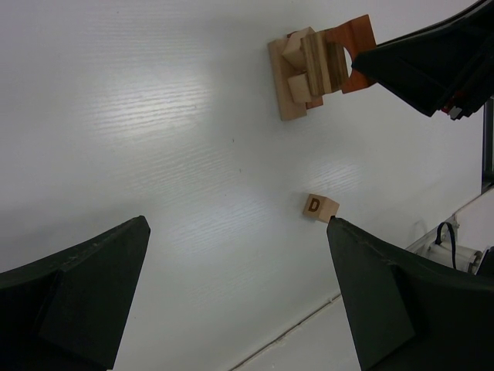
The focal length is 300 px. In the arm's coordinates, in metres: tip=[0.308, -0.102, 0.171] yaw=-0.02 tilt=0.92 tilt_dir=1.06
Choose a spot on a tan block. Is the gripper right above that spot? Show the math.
Tan block: at (321, 208)
Spot straight below the gripper: (150, 191)
Error right in the image ≈ 0.206 m
Error up in the image ≈ -0.034 m
Image right, in the arm's axes = (cos(yaw), sin(yaw)) = (cos(-0.02), sin(-0.02)) = (1.000, -0.020)
Image up, in the arm's axes = (-sin(yaw), cos(yaw)) = (0.020, 1.000)
Move = error right * image right + error up * image up = 0.206 * (1.000, -0.020) + (-0.034) * (0.020, 1.000) = (0.205, -0.038) m
Goal = tip + move = (0.308, -0.102) + (0.205, -0.038) = (0.513, -0.140) m
Length of the move = sqrt(0.205^2 + (-0.038)^2) = 0.208 m
Lined up (within 0.02 m)? 0.208 >= 0.02, so no
